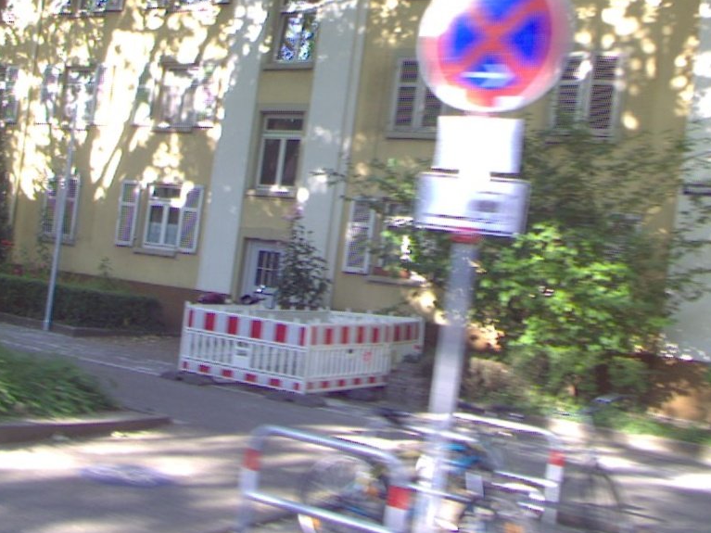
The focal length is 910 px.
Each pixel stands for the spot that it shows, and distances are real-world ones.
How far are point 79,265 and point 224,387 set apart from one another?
1117cm

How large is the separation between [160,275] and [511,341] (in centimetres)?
1046

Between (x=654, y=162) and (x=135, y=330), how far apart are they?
11.3 m

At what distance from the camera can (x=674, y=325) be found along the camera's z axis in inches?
620

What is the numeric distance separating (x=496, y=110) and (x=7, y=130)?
21.0 m

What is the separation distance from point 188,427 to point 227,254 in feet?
39.8

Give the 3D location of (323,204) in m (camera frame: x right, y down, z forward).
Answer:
(-0.70, -1.28, 19.87)

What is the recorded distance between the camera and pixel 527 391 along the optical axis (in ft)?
44.3

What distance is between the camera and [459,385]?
564 inches

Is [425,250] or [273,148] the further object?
[273,148]

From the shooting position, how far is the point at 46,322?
18263mm

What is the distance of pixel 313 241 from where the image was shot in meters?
19.9

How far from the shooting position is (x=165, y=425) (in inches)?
355

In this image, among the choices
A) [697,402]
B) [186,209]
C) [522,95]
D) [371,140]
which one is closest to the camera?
[522,95]

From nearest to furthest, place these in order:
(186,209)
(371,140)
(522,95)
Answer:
(522,95), (371,140), (186,209)

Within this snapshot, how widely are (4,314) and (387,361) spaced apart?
929 centimetres

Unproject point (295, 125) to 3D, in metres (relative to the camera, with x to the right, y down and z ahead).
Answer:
(-1.47, -3.23, 21.98)

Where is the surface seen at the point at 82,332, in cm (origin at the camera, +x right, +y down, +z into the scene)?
(-552, 129, 1824)

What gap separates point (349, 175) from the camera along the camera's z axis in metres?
19.8

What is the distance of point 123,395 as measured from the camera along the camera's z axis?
431 inches

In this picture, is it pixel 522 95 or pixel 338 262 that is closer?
pixel 522 95

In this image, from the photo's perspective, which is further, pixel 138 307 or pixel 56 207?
pixel 56 207

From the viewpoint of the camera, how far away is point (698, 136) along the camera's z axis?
52.2 feet
